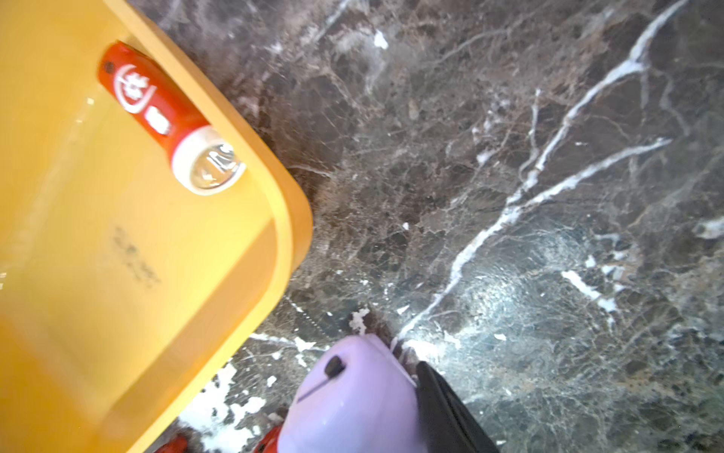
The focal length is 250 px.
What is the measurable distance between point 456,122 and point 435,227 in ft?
0.189

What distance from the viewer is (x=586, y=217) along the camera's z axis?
14.2cm

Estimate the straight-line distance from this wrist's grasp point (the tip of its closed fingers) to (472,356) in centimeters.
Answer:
10.1

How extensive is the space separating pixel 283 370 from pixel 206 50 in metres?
0.206

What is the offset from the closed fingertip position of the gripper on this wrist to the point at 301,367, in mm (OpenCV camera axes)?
(-42, 43, 85)

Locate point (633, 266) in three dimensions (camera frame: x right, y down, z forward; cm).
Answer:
(15.4, 2.1, 14.2)

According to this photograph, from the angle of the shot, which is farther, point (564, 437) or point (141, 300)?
point (141, 300)

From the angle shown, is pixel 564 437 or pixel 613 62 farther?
pixel 564 437

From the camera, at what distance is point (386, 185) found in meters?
0.155

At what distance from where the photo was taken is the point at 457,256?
0.155 m

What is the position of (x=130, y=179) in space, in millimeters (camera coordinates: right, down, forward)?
(-170, -32, 187)

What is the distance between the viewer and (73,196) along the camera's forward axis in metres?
0.196

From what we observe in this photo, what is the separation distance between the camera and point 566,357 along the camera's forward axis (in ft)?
0.507

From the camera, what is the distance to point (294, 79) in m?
0.155

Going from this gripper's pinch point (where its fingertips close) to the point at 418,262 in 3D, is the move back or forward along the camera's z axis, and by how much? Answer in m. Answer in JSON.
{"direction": "forward", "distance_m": 0.064}

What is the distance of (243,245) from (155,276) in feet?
0.258

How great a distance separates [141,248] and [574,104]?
298 millimetres

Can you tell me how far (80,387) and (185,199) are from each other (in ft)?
0.601

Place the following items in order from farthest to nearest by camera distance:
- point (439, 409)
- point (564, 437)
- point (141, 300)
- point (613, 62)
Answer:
point (141, 300), point (564, 437), point (613, 62), point (439, 409)

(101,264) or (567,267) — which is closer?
(567,267)

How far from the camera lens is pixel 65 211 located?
199 millimetres

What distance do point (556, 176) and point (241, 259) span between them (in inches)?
8.07

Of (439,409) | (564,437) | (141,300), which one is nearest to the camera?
(439,409)

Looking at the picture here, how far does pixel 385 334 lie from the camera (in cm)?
16.7

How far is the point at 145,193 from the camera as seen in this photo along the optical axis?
187 millimetres

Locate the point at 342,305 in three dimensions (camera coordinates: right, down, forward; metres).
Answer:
(-0.011, 0.050, 0.170)

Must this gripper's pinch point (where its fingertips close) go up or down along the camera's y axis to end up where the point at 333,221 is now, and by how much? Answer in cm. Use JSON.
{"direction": "up", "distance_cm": 5.3}
